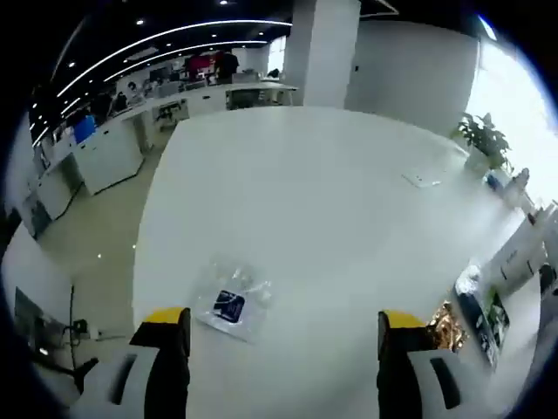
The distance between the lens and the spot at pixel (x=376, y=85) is 1.935 meters.
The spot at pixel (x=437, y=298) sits 0.133 meters from the camera.
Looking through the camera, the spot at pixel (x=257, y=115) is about 0.495 meters away.
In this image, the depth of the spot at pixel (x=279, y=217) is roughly 0.197 meters.
